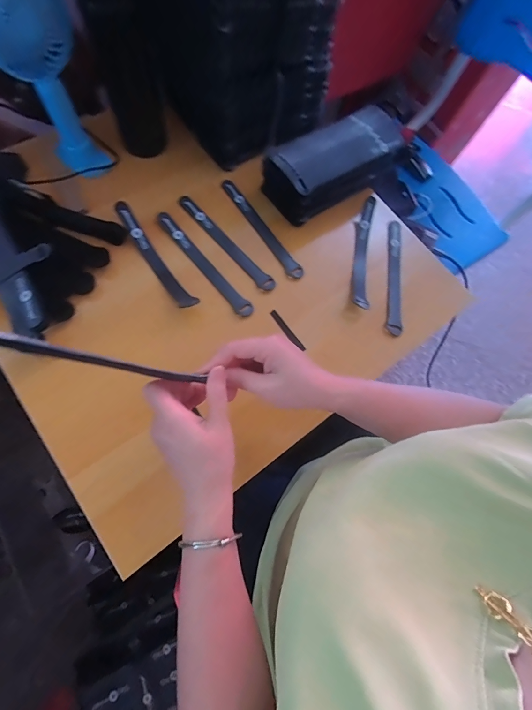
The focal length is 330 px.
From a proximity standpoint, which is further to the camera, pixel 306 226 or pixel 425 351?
pixel 425 351

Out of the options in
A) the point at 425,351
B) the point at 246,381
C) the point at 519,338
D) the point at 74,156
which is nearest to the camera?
the point at 246,381

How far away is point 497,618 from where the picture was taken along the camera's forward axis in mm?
177

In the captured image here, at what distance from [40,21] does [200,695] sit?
0.69 m

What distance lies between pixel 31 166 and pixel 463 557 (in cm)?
69.7

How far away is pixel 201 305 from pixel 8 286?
0.771 feet

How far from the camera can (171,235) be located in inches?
18.78

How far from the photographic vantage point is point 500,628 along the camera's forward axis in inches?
6.90

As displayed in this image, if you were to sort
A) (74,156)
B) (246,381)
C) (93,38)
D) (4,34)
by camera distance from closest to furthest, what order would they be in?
(246,381), (4,34), (93,38), (74,156)

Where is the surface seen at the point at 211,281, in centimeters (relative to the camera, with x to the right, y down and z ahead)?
(-7.8, -10.5, 46.3)

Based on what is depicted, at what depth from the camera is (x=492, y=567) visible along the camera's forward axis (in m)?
0.19

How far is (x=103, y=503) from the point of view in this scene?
36.8 cm

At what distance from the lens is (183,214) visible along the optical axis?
491 millimetres

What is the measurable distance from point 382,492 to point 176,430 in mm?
169

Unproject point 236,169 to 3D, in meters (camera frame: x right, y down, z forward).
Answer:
(-0.049, -0.300, 0.527)

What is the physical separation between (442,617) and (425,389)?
0.745 feet

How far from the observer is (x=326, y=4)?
18.25 inches

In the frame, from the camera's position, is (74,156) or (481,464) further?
(74,156)

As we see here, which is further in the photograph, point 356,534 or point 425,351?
point 425,351

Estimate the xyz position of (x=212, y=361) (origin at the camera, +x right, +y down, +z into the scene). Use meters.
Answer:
(-0.049, 0.006, 0.297)

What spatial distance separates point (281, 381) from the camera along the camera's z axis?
30.5 cm

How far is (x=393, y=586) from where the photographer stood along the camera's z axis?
0.20 m

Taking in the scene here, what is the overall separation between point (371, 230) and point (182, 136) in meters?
0.35
